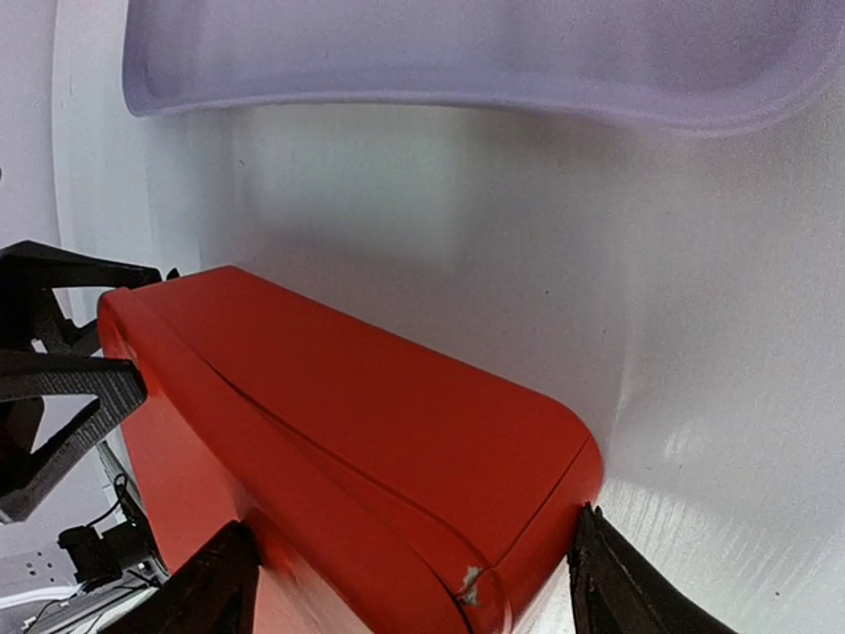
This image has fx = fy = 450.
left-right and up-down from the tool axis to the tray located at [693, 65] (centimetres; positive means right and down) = (5, -10)
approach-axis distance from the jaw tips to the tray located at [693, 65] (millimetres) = 19
